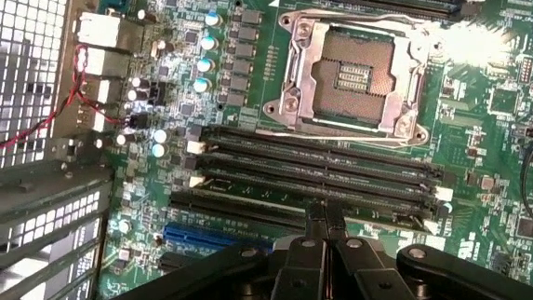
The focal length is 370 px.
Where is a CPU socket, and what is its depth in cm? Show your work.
Pixel: (353, 79)
Opposite edges: (286, 71), (421, 82)
Apparent size = √((421 − 286)² + (82 − 71)²) = 135 px
True size ≈ 8.1 cm
Depth = focal length × true size ÷ apparent size = 370 × 8.1 ÷ 135 = 22.2 cm
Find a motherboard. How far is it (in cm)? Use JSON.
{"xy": [521, 94], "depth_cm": 21.8}
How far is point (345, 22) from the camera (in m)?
0.224
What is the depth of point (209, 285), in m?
0.088
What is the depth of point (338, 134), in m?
0.225
